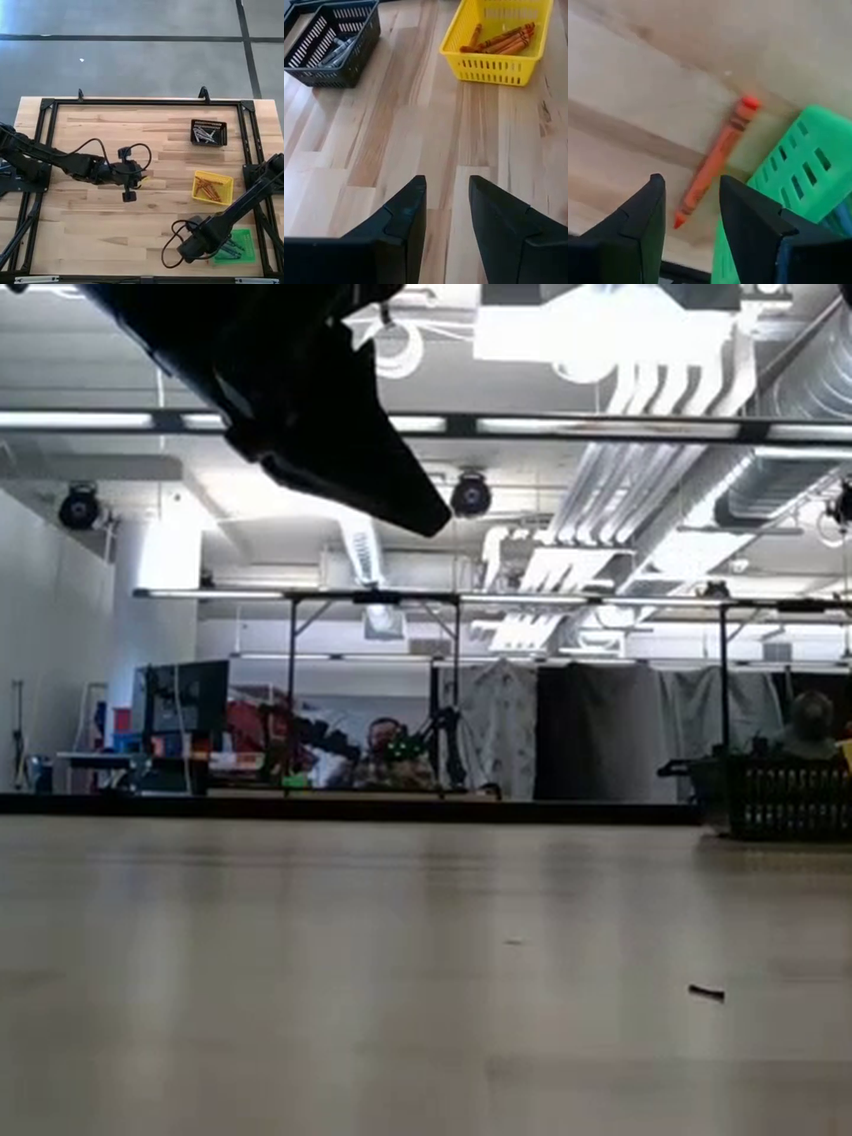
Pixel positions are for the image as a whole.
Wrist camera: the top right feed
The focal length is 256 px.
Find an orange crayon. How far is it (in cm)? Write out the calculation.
Pixel: (716, 160)
Edge pixels: (706, 157), (723, 168)
Size in the image = √((723 - 706)² + (168 - 157)²) = 20 px
True size ≈ 1.1 cm
Depth = focal length × true size / size in the image = 256 × 1.1 / 20 = 14.1 cm
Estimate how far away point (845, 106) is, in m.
0.12
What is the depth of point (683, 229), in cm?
17.0
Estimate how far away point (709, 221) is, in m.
0.17
